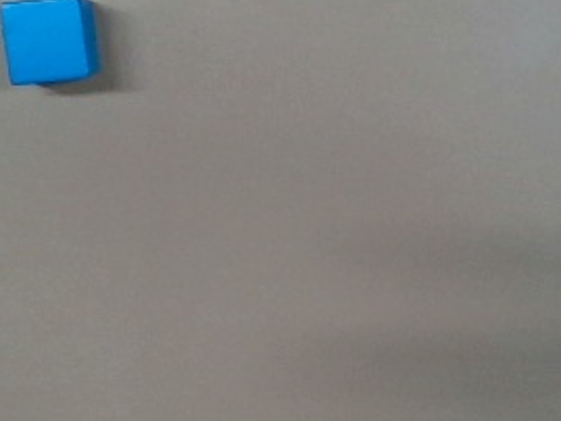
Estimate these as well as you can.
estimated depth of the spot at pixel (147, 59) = 0.534m
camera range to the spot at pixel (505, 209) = 0.572m
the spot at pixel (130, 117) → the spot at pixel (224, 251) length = 0.112m
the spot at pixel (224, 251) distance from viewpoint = 0.565m
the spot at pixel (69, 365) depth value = 0.575m
